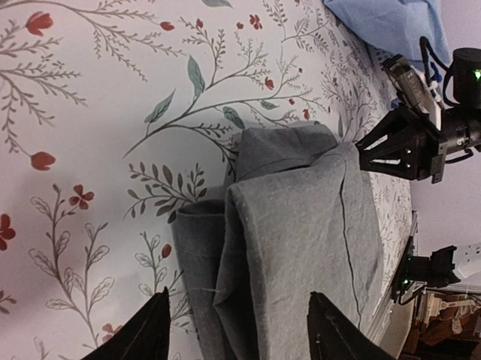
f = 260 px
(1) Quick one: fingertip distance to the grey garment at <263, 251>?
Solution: 2.9 cm.
